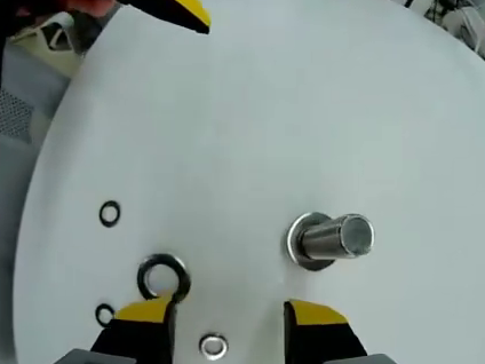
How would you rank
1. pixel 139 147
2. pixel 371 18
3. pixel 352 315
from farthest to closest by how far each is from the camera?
1. pixel 371 18
2. pixel 139 147
3. pixel 352 315

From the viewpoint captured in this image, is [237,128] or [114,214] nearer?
[114,214]

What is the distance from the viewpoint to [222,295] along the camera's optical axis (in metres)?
0.143

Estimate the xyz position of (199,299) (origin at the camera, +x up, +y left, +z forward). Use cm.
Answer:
(-7.5, 2.6, 14.1)

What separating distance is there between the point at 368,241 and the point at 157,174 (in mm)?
139

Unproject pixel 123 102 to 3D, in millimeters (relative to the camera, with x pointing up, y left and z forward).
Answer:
(70, 99, 182)

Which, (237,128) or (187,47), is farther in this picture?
(187,47)

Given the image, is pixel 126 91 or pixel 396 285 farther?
pixel 126 91

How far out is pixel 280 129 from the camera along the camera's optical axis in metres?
0.178

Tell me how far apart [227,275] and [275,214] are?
51 mm

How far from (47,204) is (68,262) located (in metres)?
0.055

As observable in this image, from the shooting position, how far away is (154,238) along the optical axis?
0.495 feet

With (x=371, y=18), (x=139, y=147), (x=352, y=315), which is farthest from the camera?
(x=371, y=18)

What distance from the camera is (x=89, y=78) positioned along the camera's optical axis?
0.629 feet

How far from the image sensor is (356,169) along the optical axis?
17.2cm

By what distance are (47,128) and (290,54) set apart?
249mm

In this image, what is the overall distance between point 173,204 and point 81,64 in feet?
0.642

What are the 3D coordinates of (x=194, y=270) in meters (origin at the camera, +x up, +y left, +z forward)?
(-0.057, 0.030, 0.146)

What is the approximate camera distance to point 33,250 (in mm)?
141

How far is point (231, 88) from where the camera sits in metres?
0.188

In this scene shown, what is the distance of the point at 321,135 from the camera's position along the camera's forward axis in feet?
0.586

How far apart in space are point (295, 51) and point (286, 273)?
0.638ft

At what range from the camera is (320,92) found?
0.628 feet
